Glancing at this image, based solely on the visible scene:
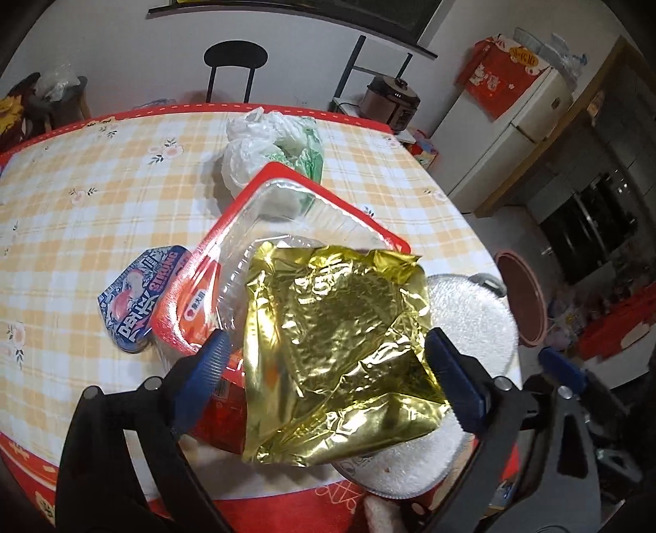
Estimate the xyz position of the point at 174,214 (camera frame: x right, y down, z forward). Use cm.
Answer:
(-19.5, -6.2, 27.5)

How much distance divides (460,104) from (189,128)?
1.676 m

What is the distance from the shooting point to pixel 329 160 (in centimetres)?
41.3

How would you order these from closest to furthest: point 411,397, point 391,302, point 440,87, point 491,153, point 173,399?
point 173,399 < point 411,397 < point 391,302 < point 491,153 < point 440,87

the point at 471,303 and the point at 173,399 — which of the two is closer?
the point at 173,399

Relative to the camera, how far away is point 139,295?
0.196 meters

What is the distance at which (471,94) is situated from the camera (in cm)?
114.8

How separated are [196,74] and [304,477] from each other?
1.420 meters

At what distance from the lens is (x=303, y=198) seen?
0.174 metres

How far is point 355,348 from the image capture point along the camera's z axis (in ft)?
0.386

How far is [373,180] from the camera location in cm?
42.2

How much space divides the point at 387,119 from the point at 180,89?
1.048 metres

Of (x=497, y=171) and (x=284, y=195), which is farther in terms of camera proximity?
(x=497, y=171)

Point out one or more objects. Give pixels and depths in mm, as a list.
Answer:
- gold foil bag (336, 349): 117 mm
- red-rimmed tray (287, 213): 173 mm

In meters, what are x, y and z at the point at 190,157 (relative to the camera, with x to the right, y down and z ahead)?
(-0.216, -0.165, 0.327)

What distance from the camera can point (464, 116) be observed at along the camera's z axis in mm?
1281

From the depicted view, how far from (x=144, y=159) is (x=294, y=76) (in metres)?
1.126

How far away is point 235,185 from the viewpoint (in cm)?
25.5
